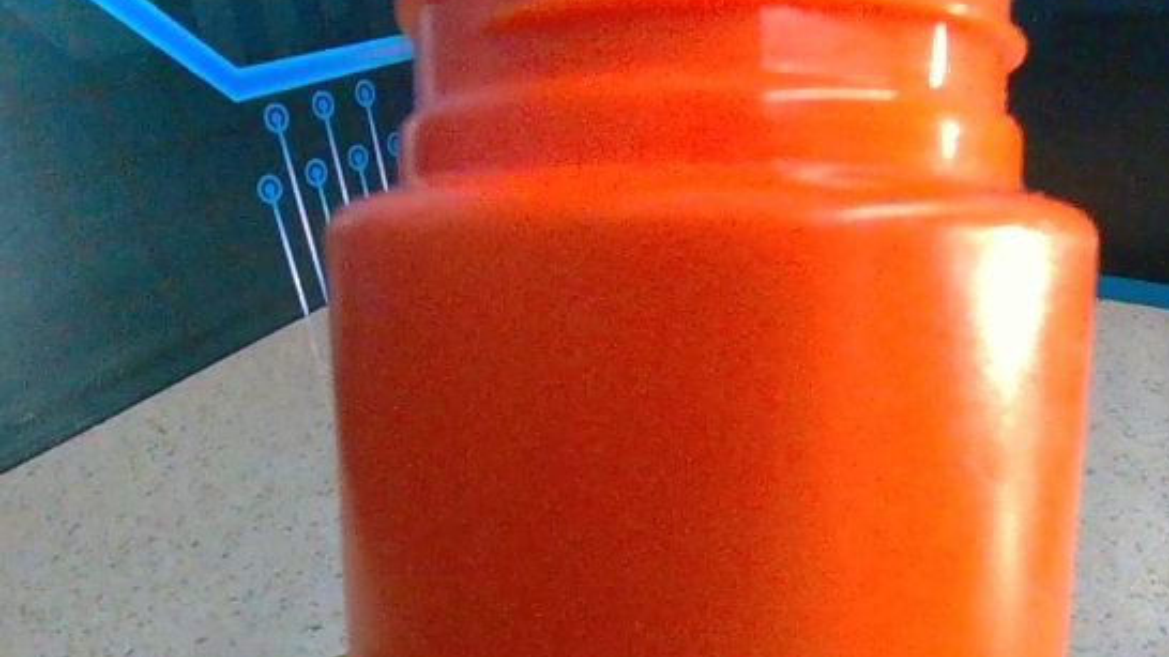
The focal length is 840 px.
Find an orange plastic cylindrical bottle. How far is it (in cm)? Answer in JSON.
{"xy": [711, 307], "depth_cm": 4.5}
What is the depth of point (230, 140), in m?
0.480
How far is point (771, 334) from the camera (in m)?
0.045
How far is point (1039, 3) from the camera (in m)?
0.539
